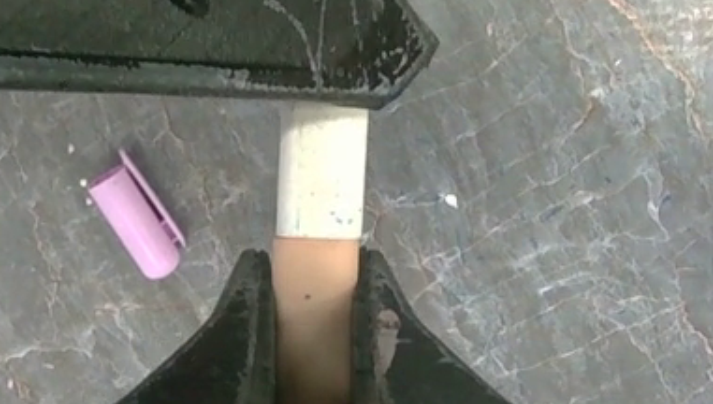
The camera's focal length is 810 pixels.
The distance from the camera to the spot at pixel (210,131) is 0.276 metres.
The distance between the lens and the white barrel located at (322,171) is 0.117 metres.
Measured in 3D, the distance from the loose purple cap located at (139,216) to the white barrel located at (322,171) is 0.169 metres.
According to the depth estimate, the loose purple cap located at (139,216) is 0.272 metres from the camera.
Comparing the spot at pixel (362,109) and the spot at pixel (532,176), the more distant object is the spot at pixel (532,176).
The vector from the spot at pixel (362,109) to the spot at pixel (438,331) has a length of 0.187 metres.
